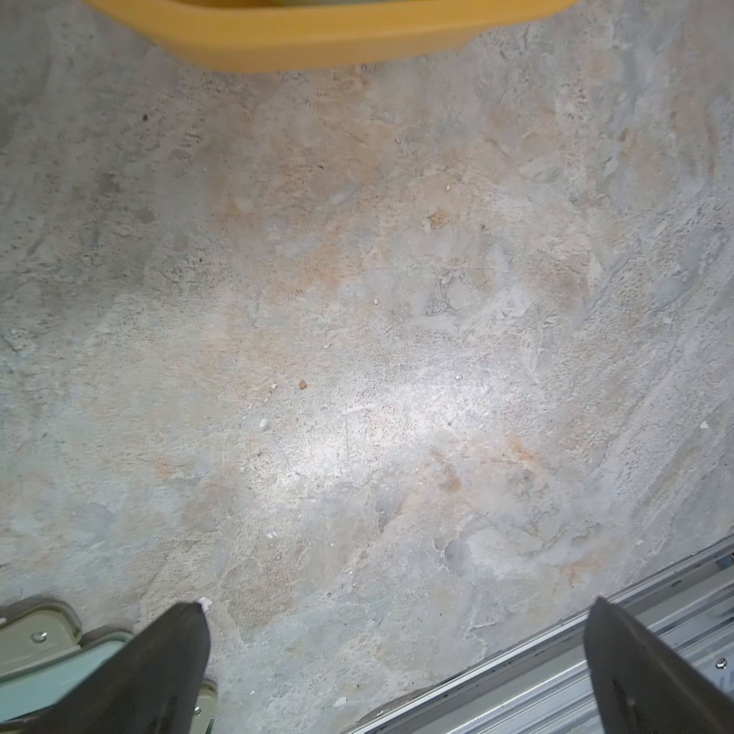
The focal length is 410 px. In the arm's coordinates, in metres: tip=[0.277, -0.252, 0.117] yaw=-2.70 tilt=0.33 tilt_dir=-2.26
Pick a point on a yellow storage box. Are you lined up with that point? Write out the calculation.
Yellow storage box: pixel (224, 34)
Where the gripper would land: (334, 426)
Error right in the picture ≈ -0.025 m
Error up in the picture ≈ 0.115 m
Picture right, in the arm's axes = (cos(yaw), sin(yaw)) = (cos(-2.70), sin(-2.70)) = (-0.904, -0.427)
Picture up, in the arm's axes = (-sin(yaw), cos(yaw)) = (0.427, -0.904)
Move = error right × picture right + error up × picture up = -0.025 × (-0.904, -0.427) + 0.115 × (0.427, -0.904) = (0.072, -0.093) m
New position = tip + move = (0.277, -0.252) + (0.072, -0.093) = (0.349, -0.345) m
Distance to move = √(0.072² + (-0.093)²) = 0.118 m
Lined up (within 0.02 m)? 0.118 ≥ 0.02, so no
